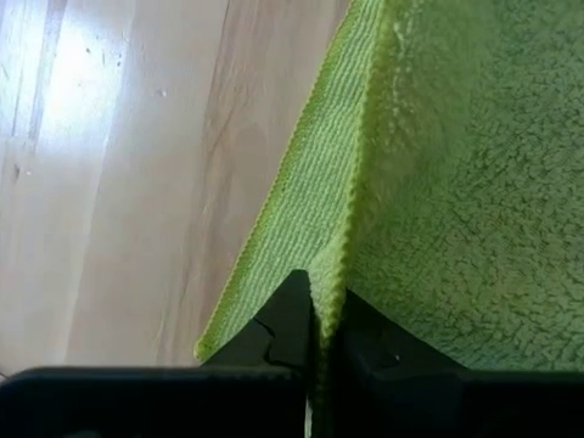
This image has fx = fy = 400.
How far into the scene is the spot at pixel (507, 229), counting from the camera?
a: 6.7cm
b: 10.3cm
b
camera to the spot at pixel (302, 325) distance pls
a: 11.2cm
b: 26.3cm
c: 17.2cm
d: 7.3cm
d
Estimate the real-world distance between the spot at pixel (257, 132) and the spot at pixel (507, 229).
a: 12.7cm
b: 8.3cm
c: 5.4cm
b
depth of the spot at pixel (376, 224)
a: 11.1cm
b: 18.2cm
a
distance the spot at pixel (543, 139) and the spot at pixel (376, 224)
a: 2.9cm
b: 1.7cm
c: 4.7cm
d: 1.0cm
c
In three-dimensional space, how far apart are the spot at pixel (455, 68) and the spot at pixel (302, 325)?
a: 13.5cm
b: 5.1cm
c: 8.3cm
d: 3.2cm
c
camera to the spot at pixel (543, 139) distance pls
a: 2.8cm
b: 10.3cm
c: 19.7cm
d: 5.4cm
b
The spot at pixel (455, 68) is how far from the camera?
a: 16.1cm
b: 10.9cm
b
